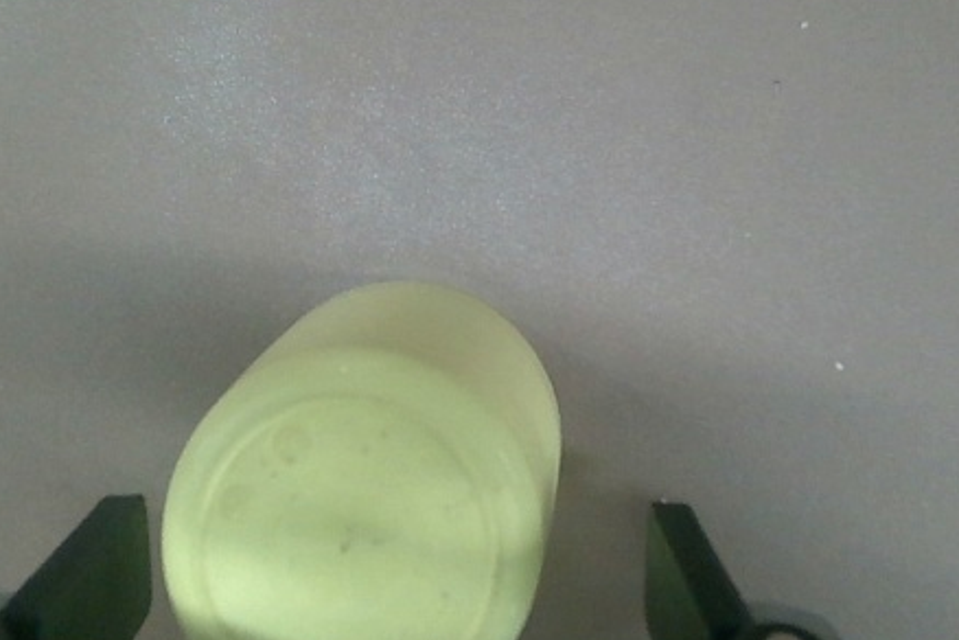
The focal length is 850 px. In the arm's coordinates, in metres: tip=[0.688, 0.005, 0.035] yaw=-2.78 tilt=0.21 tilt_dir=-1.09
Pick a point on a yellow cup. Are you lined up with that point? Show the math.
Yellow cup: pixel (360, 503)
Going straight down, the gripper lands at: (405, 524)
Error right in the image ≈ -0.002 m
Error up in the image ≈ 0.016 m
Image right, in the arm's axes = (cos(yaw), sin(yaw)) = (cos(-2.78), sin(-2.78)) = (-0.935, -0.354)
Image up, in the arm's axes = (-sin(yaw), cos(yaw)) = (0.354, -0.935)
Move = error right × image right + error up × image up = -0.002 × (-0.935, -0.354) + 0.016 × (0.354, -0.935) = (0.008, -0.014) m
Goal = tip + move = (0.688, 0.005) + (0.008, -0.014) = (0.696, -0.009) m
Distance to move = √(0.008² + (-0.014)²) = 0.016 m
Lined up (within 0.02 m)? 0.016 < 0.02, so yes
